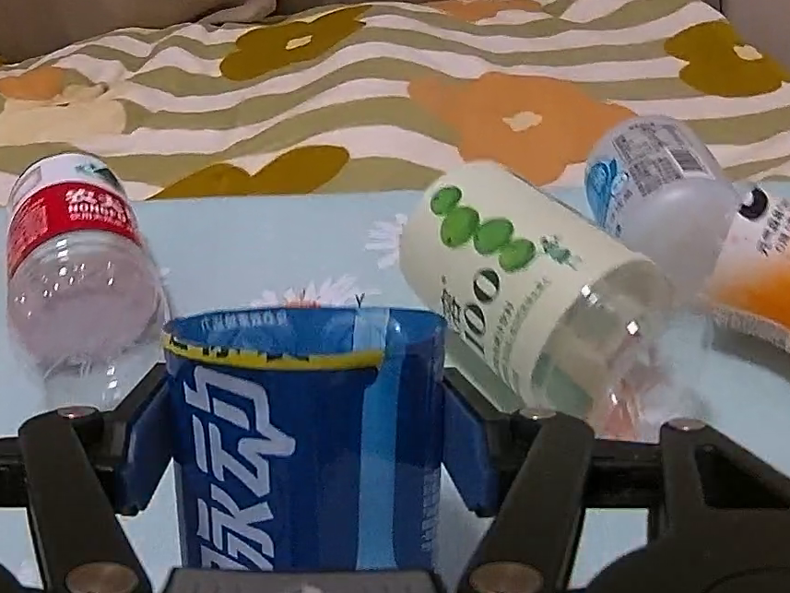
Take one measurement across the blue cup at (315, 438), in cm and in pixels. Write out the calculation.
True size ~ 4.8 cm
Endpoints: (171, 438), (442, 438)
Apparent size = 442 - 171 = 271 px
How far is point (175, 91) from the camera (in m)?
1.067
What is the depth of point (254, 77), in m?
1.076
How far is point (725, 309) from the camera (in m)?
0.214
